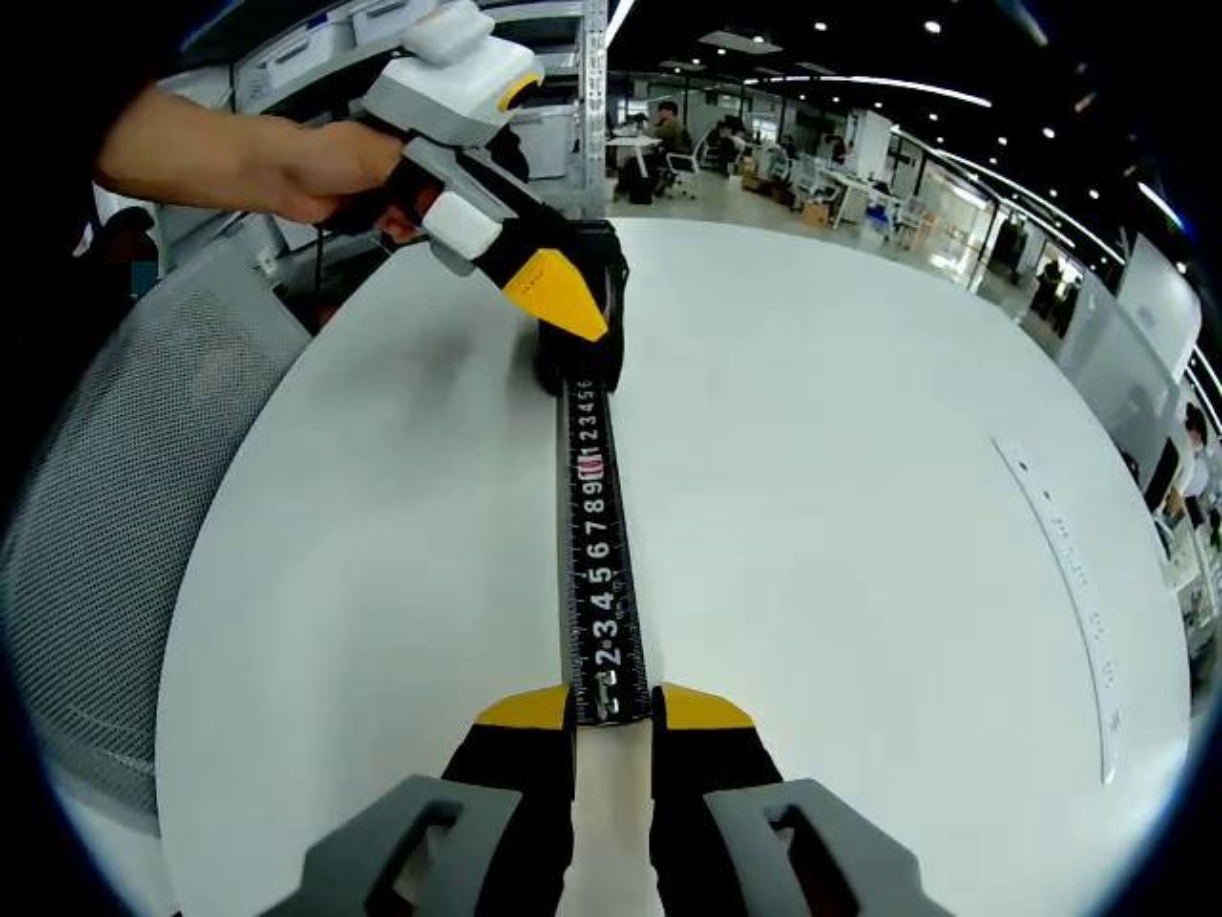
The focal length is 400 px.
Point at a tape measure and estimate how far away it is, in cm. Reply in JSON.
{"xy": [604, 625], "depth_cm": 12.5}
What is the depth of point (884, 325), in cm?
30.9
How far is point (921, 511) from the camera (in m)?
0.175
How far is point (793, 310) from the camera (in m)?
0.301
